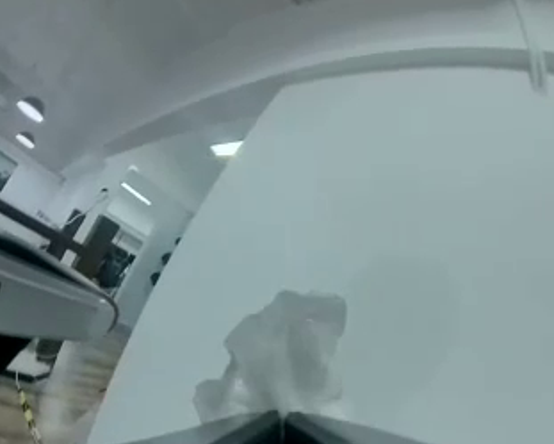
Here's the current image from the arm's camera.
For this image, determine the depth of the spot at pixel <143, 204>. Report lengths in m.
4.35 meters, roughly.
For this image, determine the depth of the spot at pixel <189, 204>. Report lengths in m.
4.65 meters, roughly.
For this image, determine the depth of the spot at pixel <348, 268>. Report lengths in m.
0.56 meters, roughly.
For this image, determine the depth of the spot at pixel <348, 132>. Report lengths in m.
0.83 meters, roughly.
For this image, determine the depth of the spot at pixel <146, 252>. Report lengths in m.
4.39 meters, roughly.
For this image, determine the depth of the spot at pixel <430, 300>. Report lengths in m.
0.43 meters, roughly.
